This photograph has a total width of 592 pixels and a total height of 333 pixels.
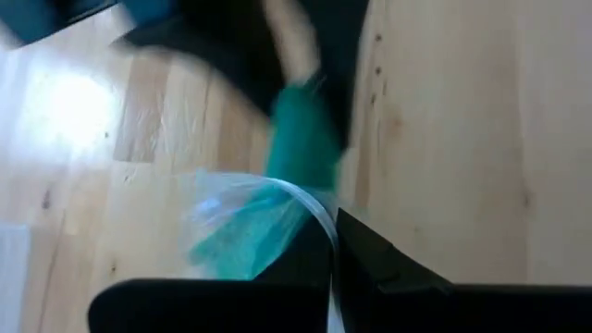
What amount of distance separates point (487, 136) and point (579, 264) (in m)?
0.085

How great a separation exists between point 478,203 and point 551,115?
2.75 inches

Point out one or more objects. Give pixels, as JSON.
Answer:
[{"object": "bag", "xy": [231, 213]}]

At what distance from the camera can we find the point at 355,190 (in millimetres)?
204

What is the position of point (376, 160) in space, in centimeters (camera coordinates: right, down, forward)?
(5.4, -0.6, 20.3)

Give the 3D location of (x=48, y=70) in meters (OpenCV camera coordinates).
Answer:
(-0.260, -0.102, 0.308)

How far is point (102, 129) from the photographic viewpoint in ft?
0.897

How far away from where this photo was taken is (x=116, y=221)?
0.251m

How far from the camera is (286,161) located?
0.349 feet

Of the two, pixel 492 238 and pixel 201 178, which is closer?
pixel 492 238

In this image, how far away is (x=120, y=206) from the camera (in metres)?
0.252

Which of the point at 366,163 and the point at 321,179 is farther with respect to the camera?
the point at 366,163

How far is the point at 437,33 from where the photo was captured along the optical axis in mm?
208

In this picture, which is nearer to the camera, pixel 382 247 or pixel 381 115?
pixel 382 247

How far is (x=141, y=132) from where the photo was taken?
260 millimetres

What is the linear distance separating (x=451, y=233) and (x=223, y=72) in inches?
6.34

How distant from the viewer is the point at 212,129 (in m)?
0.242

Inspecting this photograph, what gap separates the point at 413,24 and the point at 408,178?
0.112 meters
